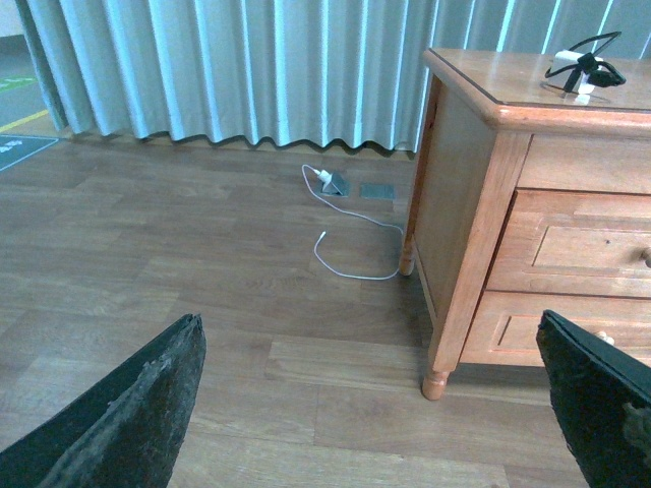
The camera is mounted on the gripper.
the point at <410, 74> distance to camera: 149 centimeters
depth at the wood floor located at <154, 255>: 104 centimeters
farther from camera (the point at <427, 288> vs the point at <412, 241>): the point at <412, 241>
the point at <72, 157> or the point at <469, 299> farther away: the point at <72, 157>
